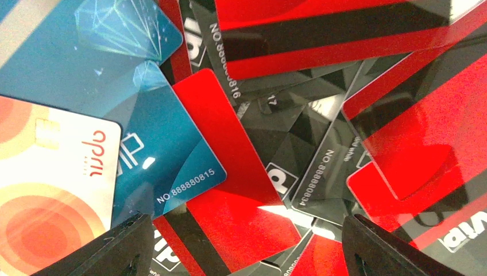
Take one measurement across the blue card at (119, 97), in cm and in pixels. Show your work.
Actual span ≈ 8.3 cm
Edges: (48, 14), (200, 193)
Span in pixels = √((200 - 48)² + (193 - 14)²) = 235 px
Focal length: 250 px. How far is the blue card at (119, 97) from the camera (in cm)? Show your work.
Distance from the camera = focal length × actual span / span in pixels = 250 × 8.3 / 235 = 8.8 cm
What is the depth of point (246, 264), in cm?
11.5
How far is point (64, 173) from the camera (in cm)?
9.8
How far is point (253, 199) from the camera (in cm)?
10.5
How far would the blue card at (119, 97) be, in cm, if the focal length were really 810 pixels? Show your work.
Distance from the camera = focal length × actual span / span in pixels = 810 × 8.3 / 235 = 28.6 cm
